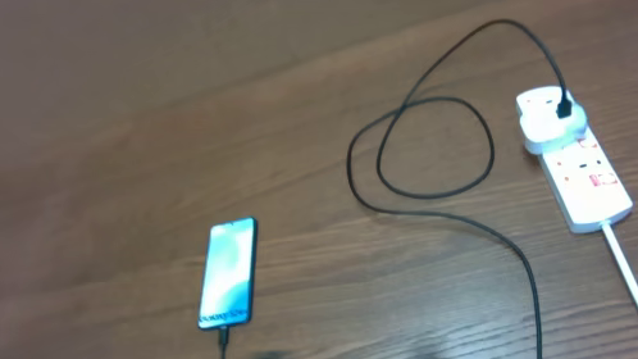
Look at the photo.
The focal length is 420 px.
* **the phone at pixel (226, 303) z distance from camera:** 0.547 metres
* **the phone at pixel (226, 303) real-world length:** 0.155 metres
